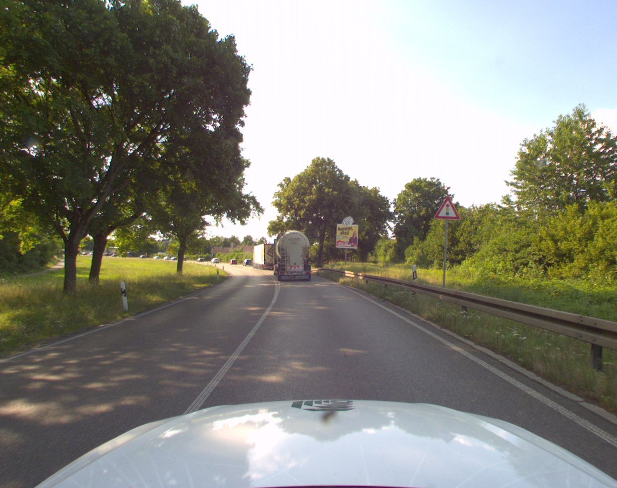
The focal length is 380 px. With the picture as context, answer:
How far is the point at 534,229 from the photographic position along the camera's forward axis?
20.4 meters

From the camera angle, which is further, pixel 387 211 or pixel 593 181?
pixel 387 211

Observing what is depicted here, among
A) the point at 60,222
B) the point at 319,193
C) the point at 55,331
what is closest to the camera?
the point at 55,331

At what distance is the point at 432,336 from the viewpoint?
7.30m

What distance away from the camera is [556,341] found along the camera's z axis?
5.59 metres

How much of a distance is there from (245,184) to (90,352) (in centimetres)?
3390

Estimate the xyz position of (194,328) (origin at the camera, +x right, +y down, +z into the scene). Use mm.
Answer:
(-2660, 1963, 8798)

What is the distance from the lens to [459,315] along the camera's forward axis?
317 inches

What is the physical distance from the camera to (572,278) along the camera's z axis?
14.6m

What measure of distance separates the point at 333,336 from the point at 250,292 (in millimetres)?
11628

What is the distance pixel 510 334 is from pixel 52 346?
8.48 metres

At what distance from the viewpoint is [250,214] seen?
37803 millimetres

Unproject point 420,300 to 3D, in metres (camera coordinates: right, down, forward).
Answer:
(3.35, 1.67, 11.02)

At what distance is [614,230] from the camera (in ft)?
51.9

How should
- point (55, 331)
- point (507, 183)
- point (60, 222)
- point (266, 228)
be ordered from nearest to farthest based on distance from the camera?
point (55, 331) → point (60, 222) → point (507, 183) → point (266, 228)

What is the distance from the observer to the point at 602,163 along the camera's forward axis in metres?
21.0

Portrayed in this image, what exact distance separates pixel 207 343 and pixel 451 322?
511cm

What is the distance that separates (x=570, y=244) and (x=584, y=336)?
15.4 metres

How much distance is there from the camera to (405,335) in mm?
7392

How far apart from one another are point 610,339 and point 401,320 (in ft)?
17.4

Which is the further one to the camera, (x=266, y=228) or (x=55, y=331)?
(x=266, y=228)

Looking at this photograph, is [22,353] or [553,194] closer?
[22,353]

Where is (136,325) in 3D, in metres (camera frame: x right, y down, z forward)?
(-4.42, 2.08, 9.72)
